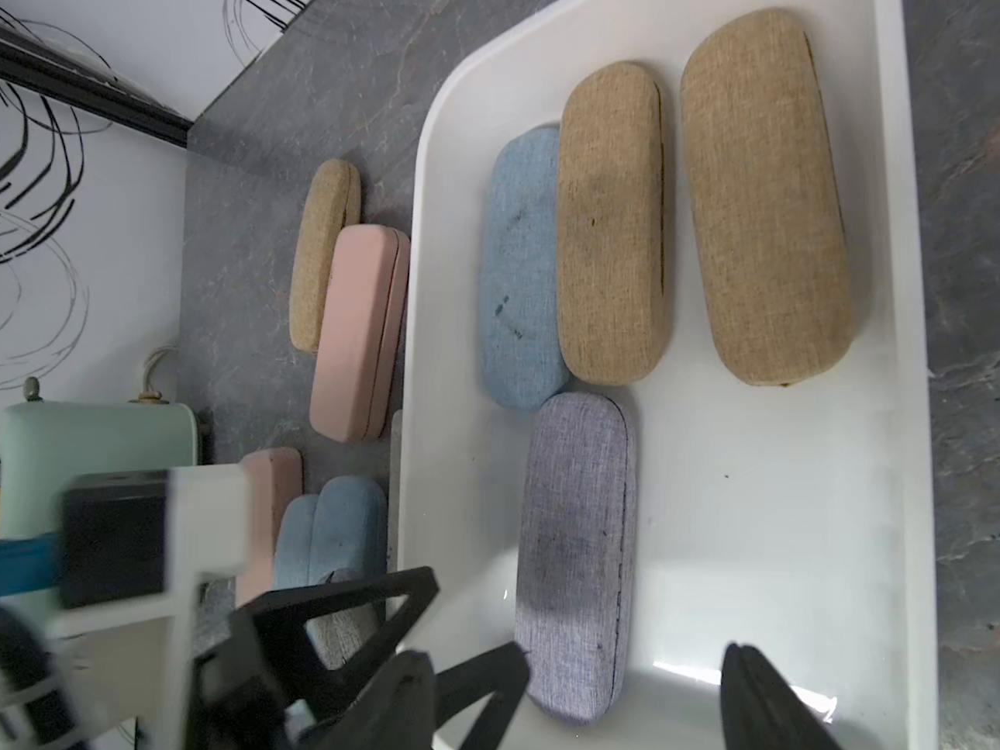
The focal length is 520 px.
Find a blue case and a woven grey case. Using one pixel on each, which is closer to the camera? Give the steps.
Blue case: pixel (521, 361), depth: about 30.0 cm
Woven grey case: pixel (577, 531), depth: about 26.1 cm
Compare the depths: 26.1 < 30.0
Answer: woven grey case
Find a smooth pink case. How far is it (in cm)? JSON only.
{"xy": [350, 380], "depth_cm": 40.4}
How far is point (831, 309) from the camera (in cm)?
21.2
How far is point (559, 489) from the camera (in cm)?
27.2
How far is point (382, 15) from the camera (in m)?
0.478
